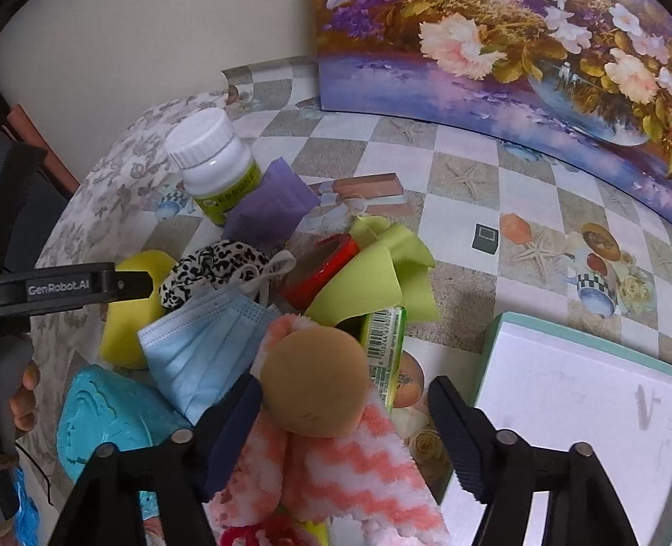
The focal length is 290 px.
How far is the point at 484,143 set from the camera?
0.258 meters

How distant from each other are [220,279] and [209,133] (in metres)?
0.097

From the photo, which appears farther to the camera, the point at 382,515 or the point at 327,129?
the point at 327,129

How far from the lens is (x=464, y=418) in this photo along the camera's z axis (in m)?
0.075

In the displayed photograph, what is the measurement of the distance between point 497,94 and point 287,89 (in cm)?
27.1

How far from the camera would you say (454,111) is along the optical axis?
0.260m

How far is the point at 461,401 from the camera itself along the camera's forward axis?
83mm

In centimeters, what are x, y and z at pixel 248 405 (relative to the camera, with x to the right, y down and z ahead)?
(-3.2, 4.7, 9.2)

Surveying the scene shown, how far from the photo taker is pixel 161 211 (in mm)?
284

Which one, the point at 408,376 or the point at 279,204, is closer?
the point at 408,376

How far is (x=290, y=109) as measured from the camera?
0.335m

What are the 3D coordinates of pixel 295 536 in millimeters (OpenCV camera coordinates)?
(-20, 118, 90)

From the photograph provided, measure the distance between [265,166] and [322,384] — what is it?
0.244 m

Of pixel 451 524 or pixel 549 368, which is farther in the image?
pixel 549 368

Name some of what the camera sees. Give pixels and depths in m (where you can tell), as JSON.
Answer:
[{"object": "red tape roll", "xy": [322, 265], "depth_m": 0.165}, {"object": "purple paper", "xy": [269, 203], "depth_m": 0.192}, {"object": "flower painting", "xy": [525, 48]}, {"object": "white bottle", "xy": [216, 167], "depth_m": 0.180}, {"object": "barcoded green pack", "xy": [383, 345], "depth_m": 0.136}, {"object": "checkered counter", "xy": [458, 189], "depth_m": 0.232}]

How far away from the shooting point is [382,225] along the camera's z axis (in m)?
0.220

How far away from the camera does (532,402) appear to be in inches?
5.68

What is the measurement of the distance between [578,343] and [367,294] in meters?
0.151
